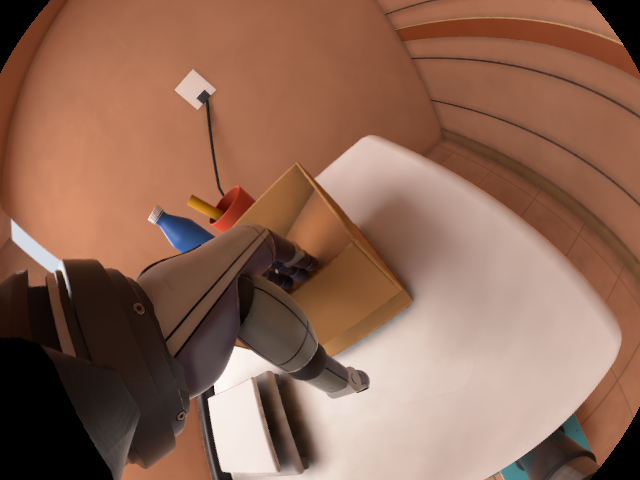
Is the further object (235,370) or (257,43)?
(257,43)

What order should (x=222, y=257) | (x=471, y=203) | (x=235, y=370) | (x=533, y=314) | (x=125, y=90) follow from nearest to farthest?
(x=222, y=257)
(x=533, y=314)
(x=471, y=203)
(x=235, y=370)
(x=125, y=90)

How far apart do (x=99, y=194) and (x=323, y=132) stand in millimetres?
1458

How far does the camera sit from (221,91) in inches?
32.68

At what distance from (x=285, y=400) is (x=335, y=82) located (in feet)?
4.324

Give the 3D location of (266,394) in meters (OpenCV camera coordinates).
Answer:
(-0.069, 0.198, 0.224)

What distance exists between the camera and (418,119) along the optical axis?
1254 millimetres

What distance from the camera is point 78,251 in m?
0.914

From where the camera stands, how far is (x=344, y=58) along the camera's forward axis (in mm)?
895

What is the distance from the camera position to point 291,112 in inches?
40.21

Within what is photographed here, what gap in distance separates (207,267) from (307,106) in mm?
1207

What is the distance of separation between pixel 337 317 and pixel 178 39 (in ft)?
4.288

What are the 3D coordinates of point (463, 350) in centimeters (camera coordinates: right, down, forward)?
(13.5, 10.4, 15.5)

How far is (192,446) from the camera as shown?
3.638ft

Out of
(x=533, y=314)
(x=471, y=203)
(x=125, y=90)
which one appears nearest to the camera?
(x=533, y=314)

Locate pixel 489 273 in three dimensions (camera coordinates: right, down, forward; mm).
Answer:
(173, 34, 173)

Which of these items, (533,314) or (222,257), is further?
(533,314)

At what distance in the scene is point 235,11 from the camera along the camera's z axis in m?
0.571

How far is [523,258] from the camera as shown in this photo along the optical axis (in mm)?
153

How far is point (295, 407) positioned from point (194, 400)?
2340mm

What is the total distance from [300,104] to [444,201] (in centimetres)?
105.1

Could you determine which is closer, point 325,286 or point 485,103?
point 325,286

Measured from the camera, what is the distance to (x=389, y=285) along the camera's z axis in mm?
167
